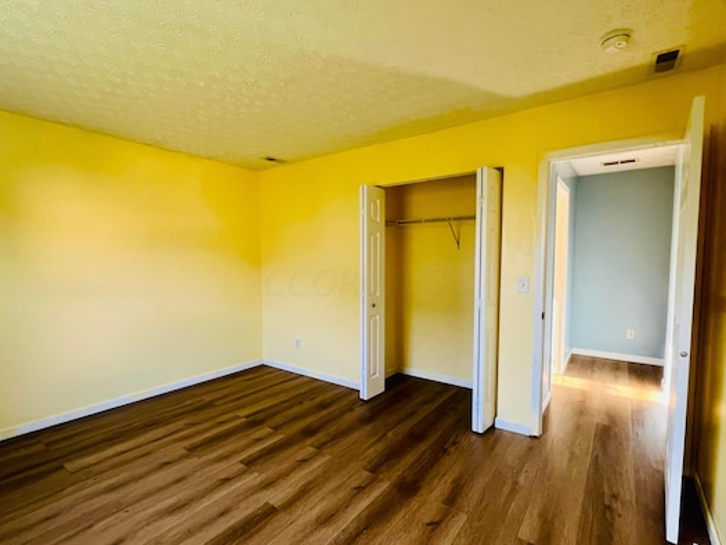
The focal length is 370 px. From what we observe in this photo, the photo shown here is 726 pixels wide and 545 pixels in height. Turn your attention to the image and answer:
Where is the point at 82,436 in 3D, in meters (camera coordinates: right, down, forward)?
(-2.25, 1.31, 2.83)

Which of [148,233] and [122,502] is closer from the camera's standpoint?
[122,502]

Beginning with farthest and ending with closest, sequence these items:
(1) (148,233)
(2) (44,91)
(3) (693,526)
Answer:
(1) (148,233) > (2) (44,91) > (3) (693,526)

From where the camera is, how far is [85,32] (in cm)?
182

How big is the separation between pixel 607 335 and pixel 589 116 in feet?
12.1

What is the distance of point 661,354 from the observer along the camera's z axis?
481 cm

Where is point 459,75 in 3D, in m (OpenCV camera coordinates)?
(0.59, -1.21, 2.32)

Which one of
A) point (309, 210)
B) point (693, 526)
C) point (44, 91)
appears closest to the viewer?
point (693, 526)

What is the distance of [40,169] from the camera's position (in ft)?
9.57

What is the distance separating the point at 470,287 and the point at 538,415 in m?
1.46

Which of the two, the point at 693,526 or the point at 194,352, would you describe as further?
the point at 194,352

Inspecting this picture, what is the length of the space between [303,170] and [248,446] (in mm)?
2949

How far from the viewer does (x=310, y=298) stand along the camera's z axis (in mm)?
4336

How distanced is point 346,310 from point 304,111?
207 centimetres

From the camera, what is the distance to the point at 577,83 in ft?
8.03

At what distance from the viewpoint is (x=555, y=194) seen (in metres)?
3.10

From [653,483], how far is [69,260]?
182 inches

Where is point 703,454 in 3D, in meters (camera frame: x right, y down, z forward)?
(1.99, 1.07, 2.18)

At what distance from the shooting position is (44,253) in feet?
9.68

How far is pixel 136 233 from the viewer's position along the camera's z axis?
353 cm

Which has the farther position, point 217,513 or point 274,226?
point 274,226

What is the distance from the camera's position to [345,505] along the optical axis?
2.07 meters

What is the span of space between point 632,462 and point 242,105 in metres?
3.73
